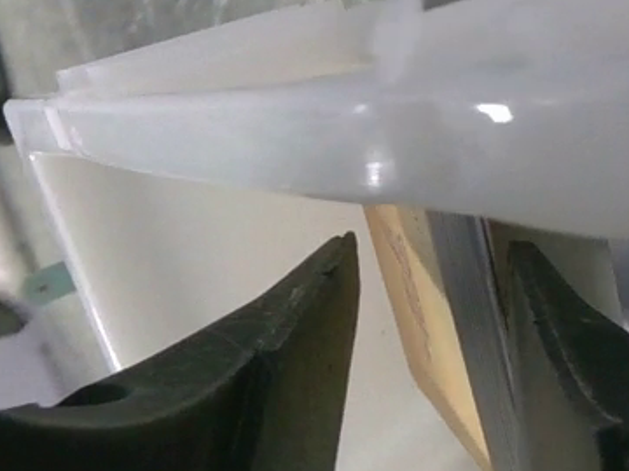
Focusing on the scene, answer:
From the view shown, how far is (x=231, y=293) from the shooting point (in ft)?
0.649

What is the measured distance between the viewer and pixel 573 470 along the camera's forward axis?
2.51 inches

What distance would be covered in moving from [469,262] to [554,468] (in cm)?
6.9

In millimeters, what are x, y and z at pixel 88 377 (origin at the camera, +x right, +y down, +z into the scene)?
(-208, 132, 787)

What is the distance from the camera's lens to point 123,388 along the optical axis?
0.271 feet

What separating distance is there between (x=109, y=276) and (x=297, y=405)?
95 millimetres

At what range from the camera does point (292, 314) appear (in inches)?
4.08

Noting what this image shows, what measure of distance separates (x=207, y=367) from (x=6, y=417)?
0.042 m

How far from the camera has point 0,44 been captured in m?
0.494

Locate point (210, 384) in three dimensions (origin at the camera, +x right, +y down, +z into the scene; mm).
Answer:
(-10, 14, 80)

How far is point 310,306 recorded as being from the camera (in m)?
0.108

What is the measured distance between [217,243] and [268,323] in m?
0.093

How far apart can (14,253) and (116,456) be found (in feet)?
2.364

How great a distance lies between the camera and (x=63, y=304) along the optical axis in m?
0.721

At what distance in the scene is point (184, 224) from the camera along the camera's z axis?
0.188 meters

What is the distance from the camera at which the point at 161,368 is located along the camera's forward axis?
8.9 cm

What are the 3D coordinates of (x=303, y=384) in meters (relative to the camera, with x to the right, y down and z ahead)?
(-0.001, 0.019, 0.103)
